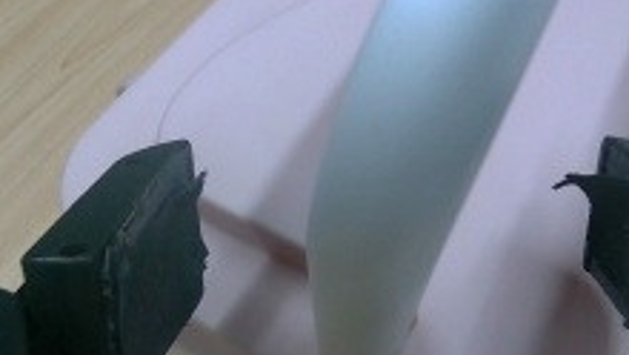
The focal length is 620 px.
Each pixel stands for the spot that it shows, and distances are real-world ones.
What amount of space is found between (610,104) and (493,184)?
4.2 centimetres

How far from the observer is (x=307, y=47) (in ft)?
0.564

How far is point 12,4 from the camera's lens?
14.63 inches

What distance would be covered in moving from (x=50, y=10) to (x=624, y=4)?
31.2cm

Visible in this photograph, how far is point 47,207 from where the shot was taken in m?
0.295

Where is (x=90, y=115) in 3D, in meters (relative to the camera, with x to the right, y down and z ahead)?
(-0.114, -0.031, 0.324)

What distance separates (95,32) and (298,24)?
21.8 centimetres

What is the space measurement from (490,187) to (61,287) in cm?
10.2

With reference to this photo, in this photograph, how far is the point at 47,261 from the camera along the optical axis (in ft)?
0.240

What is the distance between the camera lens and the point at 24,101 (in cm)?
33.1

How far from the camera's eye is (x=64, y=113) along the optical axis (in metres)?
0.326

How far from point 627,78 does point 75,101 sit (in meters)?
0.268

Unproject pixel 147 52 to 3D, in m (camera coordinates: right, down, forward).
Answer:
(-0.091, -0.068, 0.347)

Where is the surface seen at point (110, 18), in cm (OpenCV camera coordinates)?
(-11.6, -9.0, 36.3)

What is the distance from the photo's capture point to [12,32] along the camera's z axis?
1.178 feet

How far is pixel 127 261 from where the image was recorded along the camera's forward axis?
0.257 feet

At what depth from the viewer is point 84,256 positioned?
0.242ft
